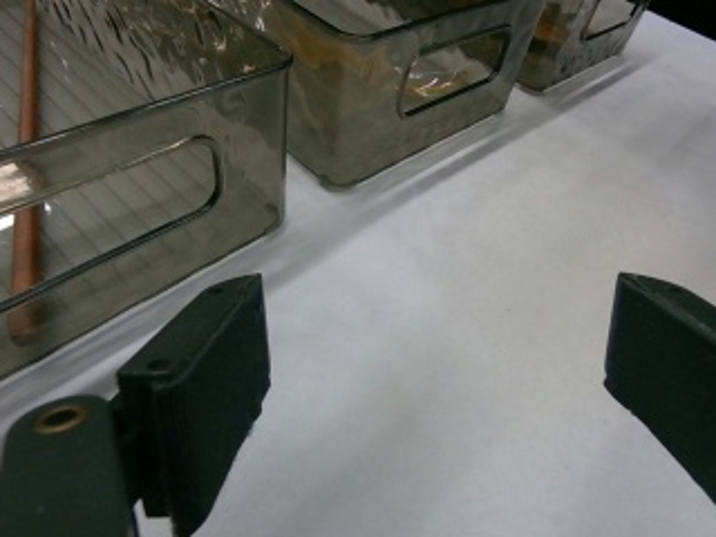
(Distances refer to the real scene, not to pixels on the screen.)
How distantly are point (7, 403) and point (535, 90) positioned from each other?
333 mm

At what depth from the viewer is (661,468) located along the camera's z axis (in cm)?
16.2

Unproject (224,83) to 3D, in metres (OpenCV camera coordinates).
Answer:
(-0.039, -0.055, 0.149)

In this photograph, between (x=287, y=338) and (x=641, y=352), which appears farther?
(x=287, y=338)

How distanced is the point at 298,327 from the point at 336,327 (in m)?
0.01

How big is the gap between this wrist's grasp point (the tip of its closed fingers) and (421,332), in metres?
0.08

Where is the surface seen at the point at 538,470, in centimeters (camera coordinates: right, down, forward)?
(6.1, 6.8, 15.8)

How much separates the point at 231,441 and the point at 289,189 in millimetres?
170

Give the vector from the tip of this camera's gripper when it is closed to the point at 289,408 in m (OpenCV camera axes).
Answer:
(-0.042, 0.039, 0.053)

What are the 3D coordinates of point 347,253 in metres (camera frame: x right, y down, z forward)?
(-0.004, -0.006, 0.212)

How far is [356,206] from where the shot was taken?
232 mm

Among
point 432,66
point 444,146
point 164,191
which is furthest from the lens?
point 432,66

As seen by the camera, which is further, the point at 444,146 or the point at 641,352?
the point at 444,146

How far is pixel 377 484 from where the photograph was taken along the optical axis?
5.95 inches

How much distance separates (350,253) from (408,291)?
0.03 m

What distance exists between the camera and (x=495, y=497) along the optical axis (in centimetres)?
15.1

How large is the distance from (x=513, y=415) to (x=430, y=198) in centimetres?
11.6

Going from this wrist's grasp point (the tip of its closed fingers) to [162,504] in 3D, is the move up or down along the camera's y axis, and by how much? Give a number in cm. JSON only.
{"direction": "down", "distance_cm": 2.5}

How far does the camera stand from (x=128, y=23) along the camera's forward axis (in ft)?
0.78

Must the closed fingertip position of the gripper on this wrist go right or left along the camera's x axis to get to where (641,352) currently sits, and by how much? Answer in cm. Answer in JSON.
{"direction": "right", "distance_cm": 3.2}

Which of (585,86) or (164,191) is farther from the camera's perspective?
(585,86)

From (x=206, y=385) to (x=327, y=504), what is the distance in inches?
3.68

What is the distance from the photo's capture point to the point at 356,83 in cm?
19.6

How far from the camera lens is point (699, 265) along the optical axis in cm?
23.4

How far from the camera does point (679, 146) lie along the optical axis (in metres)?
0.31

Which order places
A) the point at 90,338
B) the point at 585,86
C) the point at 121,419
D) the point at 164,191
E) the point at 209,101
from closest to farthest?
the point at 121,419 < the point at 209,101 < the point at 90,338 < the point at 164,191 < the point at 585,86

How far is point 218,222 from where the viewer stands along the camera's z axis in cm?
18.5
